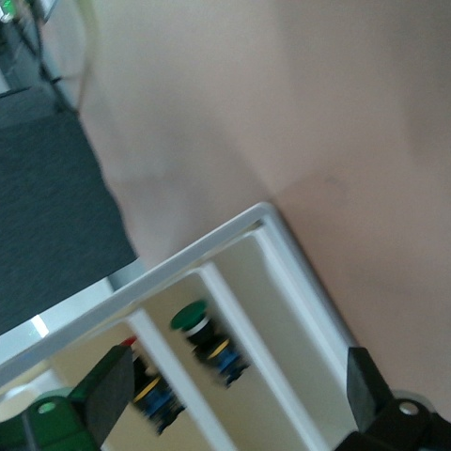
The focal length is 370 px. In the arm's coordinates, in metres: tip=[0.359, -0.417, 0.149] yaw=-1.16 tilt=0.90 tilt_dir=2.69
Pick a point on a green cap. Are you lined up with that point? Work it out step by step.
Green cap: at (188, 318)
Going straight down, the gripper lands at: (400, 220)
Gap right in the picture ≈ -0.127 m
Gap up in the picture ≈ -0.109 m
Picture right, in the arm's axes = (cos(yaw), sin(yaw)) = (cos(-1.16), sin(-1.16)) = (0.399, -0.917)
Picture up, in the arm's axes = (-sin(yaw), cos(yaw)) = (0.917, 0.399)
Move = gap right · picture right + gap up · picture up = -0.127 · (0.399, -0.917) + (-0.109) · (0.917, 0.399) = (-0.151, 0.073) m
New position = tip + move = (0.359, -0.417) + (-0.151, 0.073) = (0.208, -0.344) m
Distance to move = √((-0.151)² + 0.073²) = 0.168 m
Lined up (within 0.02 m)? 0.168 ≥ 0.02, so no
